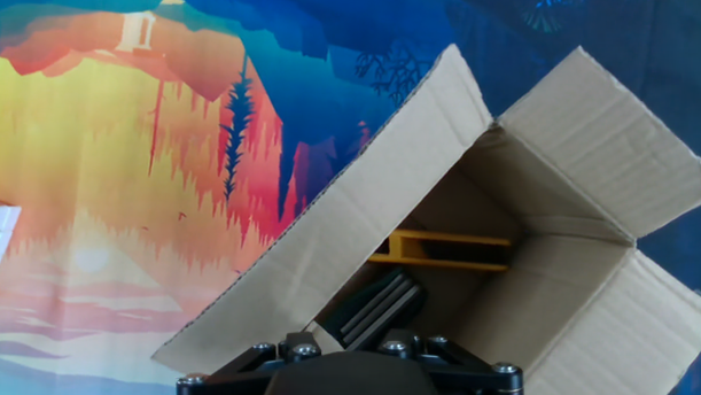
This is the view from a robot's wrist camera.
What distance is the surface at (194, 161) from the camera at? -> 39.6cm
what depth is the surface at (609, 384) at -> 27.1cm
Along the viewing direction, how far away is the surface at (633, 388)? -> 26.8cm
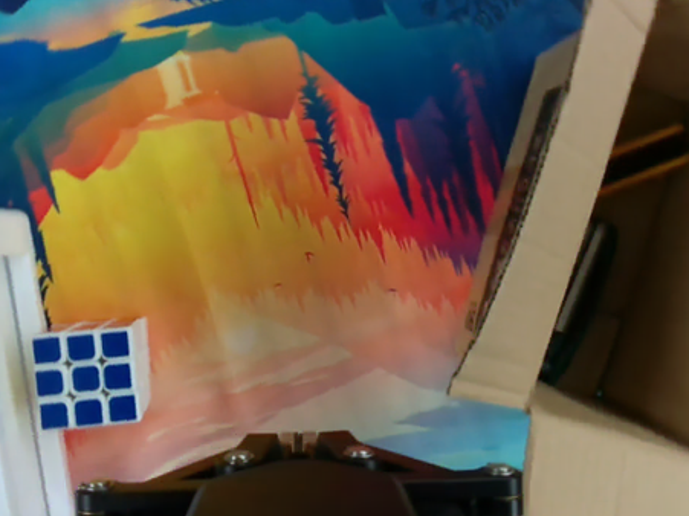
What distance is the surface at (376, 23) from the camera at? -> 45.0cm
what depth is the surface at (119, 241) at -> 43.2cm
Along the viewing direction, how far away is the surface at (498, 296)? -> 29.7cm
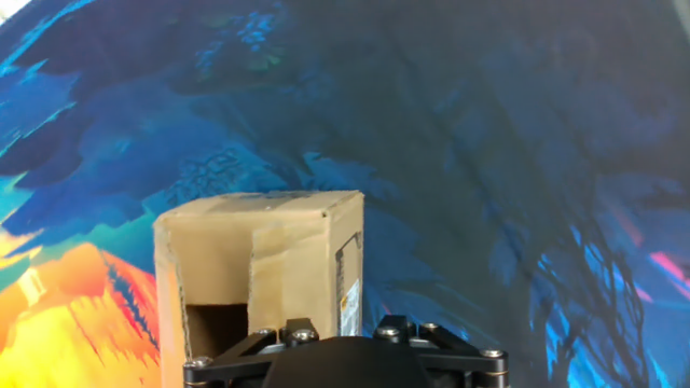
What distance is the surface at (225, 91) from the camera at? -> 42.7cm
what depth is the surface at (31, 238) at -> 46.2cm
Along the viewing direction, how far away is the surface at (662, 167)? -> 39.7cm
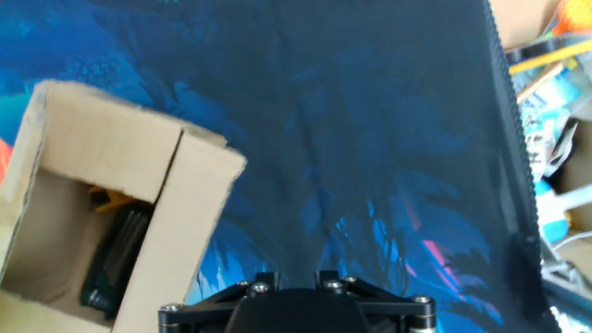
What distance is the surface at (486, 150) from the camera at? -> 41.3cm
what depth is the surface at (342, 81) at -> 41.4cm
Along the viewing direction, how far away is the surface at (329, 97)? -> 41.5cm
